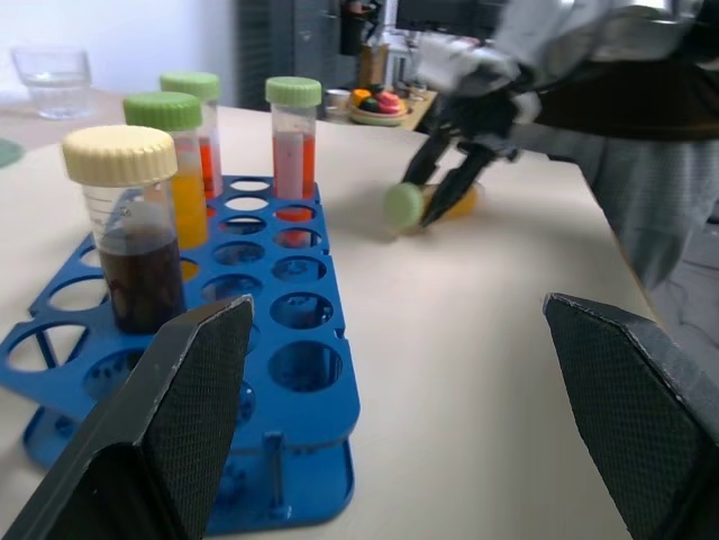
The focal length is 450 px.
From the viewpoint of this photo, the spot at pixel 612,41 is 13 inches away.
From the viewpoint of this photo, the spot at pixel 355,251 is 13 inches away.
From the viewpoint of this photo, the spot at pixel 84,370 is 6 inches away.
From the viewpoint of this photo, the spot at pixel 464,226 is 15 inches away.
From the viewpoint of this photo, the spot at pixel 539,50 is 13 inches away.
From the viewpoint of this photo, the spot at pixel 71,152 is 6 inches away.
